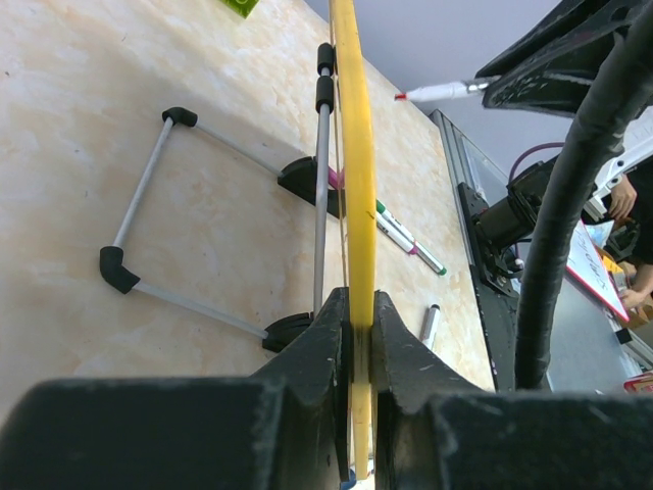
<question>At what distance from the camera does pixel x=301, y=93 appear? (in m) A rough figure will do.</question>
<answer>0.49</answer>
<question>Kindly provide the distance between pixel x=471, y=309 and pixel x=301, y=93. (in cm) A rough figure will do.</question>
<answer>31</answer>
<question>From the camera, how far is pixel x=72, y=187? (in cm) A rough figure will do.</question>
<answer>25</answer>
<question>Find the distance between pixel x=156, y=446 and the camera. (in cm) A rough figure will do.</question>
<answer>3</answer>
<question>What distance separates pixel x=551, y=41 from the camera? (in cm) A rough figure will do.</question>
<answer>25</answer>
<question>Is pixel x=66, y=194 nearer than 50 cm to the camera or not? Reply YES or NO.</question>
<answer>YES</answer>
